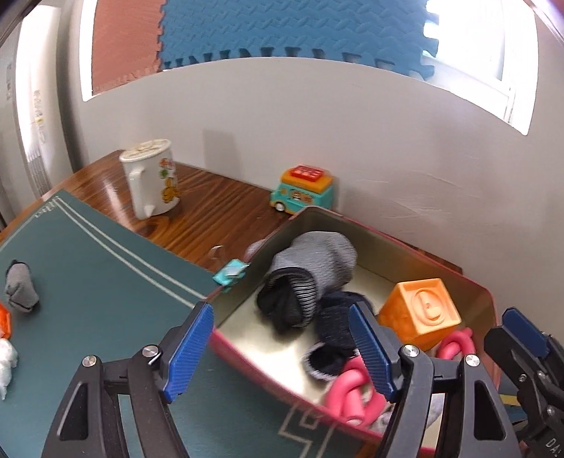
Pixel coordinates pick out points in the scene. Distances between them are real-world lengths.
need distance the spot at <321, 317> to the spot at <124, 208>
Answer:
365 millimeters
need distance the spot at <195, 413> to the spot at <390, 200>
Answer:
330 millimeters
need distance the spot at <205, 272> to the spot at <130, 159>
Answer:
196 millimeters
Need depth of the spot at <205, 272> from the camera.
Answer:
242 millimeters
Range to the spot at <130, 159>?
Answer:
260 millimeters
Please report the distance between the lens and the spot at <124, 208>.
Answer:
335 millimeters
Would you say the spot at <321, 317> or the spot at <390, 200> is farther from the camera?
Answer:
the spot at <390, 200>
